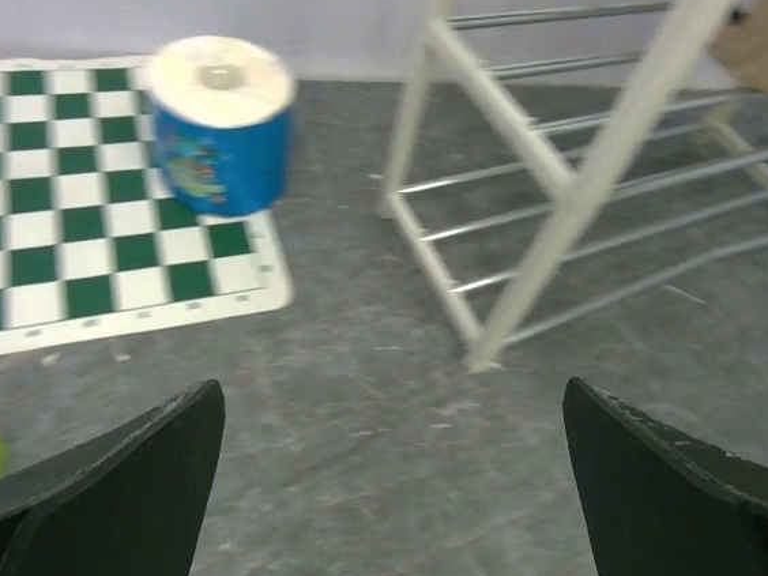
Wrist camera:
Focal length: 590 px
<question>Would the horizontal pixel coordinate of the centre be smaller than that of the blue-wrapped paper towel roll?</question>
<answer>no</answer>
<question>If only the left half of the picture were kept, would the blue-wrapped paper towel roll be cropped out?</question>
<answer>no</answer>
